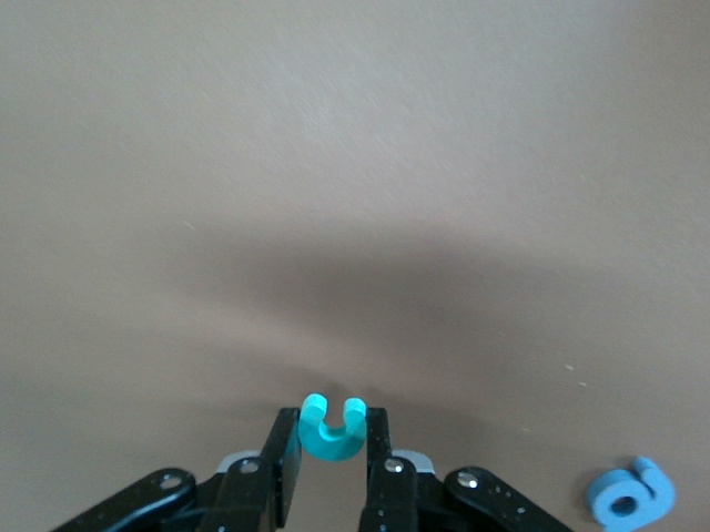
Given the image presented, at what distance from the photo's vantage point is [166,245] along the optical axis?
6.75 inches

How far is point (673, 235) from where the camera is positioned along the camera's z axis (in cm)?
16.5

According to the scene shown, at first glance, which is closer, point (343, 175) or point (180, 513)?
point (180, 513)

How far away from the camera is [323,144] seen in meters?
0.163

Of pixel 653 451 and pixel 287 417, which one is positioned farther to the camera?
pixel 653 451

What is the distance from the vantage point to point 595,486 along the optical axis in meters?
0.183

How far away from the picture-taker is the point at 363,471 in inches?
7.35

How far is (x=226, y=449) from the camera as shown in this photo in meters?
0.187

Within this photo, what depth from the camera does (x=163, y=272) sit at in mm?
173

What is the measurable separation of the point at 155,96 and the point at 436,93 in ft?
0.346

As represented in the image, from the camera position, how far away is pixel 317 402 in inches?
6.11

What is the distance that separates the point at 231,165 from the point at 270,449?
10.4 centimetres

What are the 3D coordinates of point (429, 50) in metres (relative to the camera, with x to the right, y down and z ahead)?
(0.026, -0.080, 0.155)

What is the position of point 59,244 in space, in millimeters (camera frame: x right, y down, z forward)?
(-121, -11, 173)

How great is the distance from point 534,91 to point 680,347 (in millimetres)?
118

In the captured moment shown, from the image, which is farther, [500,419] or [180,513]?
[500,419]

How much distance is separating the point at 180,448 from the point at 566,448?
6.56 inches
